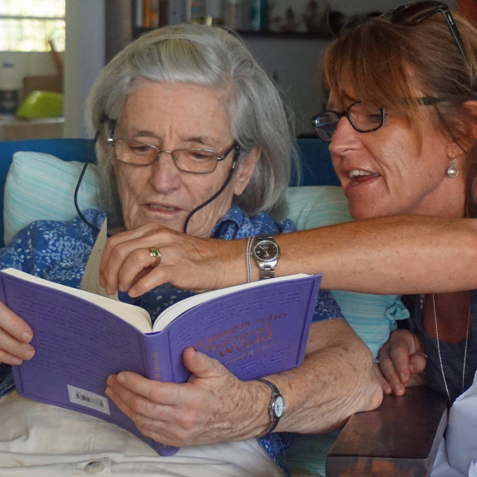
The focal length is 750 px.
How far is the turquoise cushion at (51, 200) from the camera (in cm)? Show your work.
Edge pixels: (3, 198), (99, 198)
Actual size ≈ 23.8 cm
Size in pixels = 99 - 3 = 96 px
Distance = focal length · actual size / size in pixels = 750 · 23.8 / 96 = 185.9 cm
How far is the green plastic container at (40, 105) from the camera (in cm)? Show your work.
Edge pixels: (17, 109), (63, 109)
Actual size ≈ 31.8 cm
Size in pixels = 63 - 17 = 46 px
Distance = focal length · actual size / size in pixels = 750 · 31.8 / 46 = 518.5 cm
